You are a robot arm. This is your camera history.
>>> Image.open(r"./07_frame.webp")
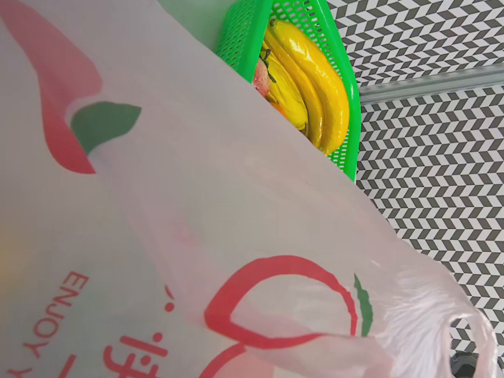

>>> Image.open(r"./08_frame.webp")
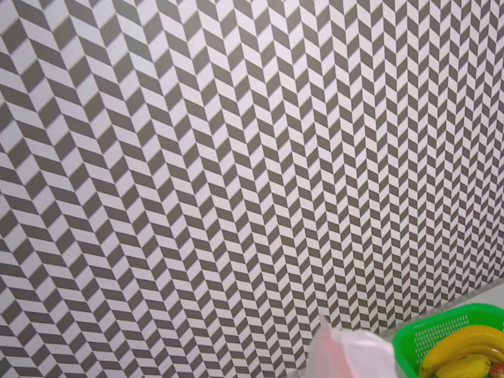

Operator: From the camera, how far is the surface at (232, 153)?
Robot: Looks like 58.1 cm.
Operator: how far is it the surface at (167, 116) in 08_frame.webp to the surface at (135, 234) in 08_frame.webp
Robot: That's roughly 19.2 cm.
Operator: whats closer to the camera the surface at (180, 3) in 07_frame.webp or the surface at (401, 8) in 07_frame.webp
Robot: The surface at (180, 3) in 07_frame.webp.
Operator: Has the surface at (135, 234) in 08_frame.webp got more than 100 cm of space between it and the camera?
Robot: No
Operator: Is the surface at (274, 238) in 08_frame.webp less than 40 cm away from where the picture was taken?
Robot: No
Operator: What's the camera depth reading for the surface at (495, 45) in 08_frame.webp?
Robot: It's roughly 60.3 cm from the lens.
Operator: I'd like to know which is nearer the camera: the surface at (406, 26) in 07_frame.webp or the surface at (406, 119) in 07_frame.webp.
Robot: The surface at (406, 26) in 07_frame.webp is closest.
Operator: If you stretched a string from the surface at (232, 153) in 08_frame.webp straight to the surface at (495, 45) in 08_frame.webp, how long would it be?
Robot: They're about 58.4 cm apart.
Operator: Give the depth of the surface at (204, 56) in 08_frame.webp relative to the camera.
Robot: Maybe 54.1 cm.
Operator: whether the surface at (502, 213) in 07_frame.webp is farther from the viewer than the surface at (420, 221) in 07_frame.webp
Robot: No
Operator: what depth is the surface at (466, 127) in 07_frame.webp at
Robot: About 72.0 cm from the camera.
